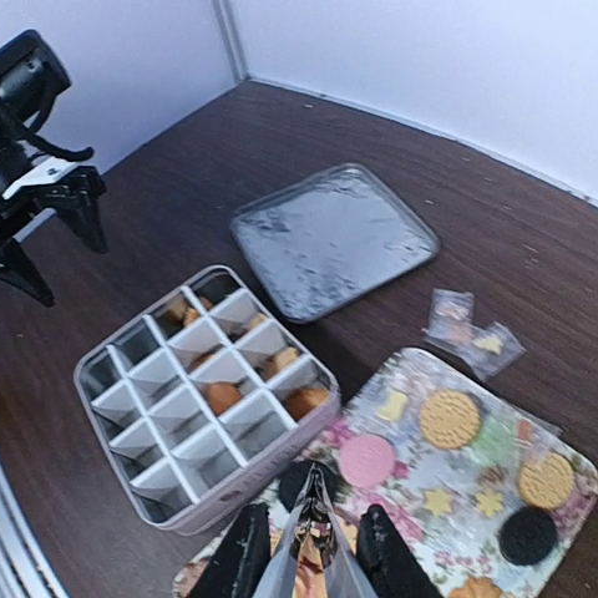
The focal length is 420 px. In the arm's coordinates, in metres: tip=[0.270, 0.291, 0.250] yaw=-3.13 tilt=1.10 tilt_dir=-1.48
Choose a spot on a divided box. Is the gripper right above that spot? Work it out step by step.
Divided box: at (188, 464)
Going straight down, the gripper lands at: (360, 563)
Offset right in the picture ≈ -0.126 m
Offset up in the picture ≈ 0.074 m
Picture right, in the arm's axes = (cos(yaw), sin(yaw)) = (cos(-3.13), sin(-3.13)) = (-1.000, -0.012)
Picture up, in the arm's axes = (-sin(yaw), cos(yaw)) = (0.012, -1.000)
Move = offset right · picture right + offset up · picture up = -0.126 · (-1.000, -0.012) + 0.074 · (0.012, -1.000) = (0.127, -0.072) m
Goal = tip + move = (0.270, 0.291) + (0.127, -0.072) = (0.397, 0.219) m
Length of the move = √(0.127² + (-0.072)²) = 0.146 m
Lined up (within 0.02 m)? 0.146 ≥ 0.02, so no
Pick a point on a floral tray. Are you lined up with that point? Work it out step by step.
Floral tray: at (447, 498)
Going straight down, the gripper lands at: (360, 563)
Offset right in the picture ≈ 0.071 m
Offset up in the picture ≈ 0.043 m
Picture right, in the arm's axes = (cos(yaw), sin(yaw)) = (cos(-3.13), sin(-3.13)) = (-1.000, -0.012)
Picture up, in the arm's axes = (-sin(yaw), cos(yaw)) = (0.012, -1.000)
Move = offset right · picture right + offset up · picture up = 0.071 · (-1.000, -0.012) + 0.043 · (0.012, -1.000) = (-0.070, -0.044) m
Goal = tip + move = (0.270, 0.291) + (-0.070, -0.044) = (0.200, 0.247) m
Length of the move = √((-0.070)² + (-0.044)²) = 0.083 m
Lined up (within 0.02 m)? 0.083 ≥ 0.02, so no
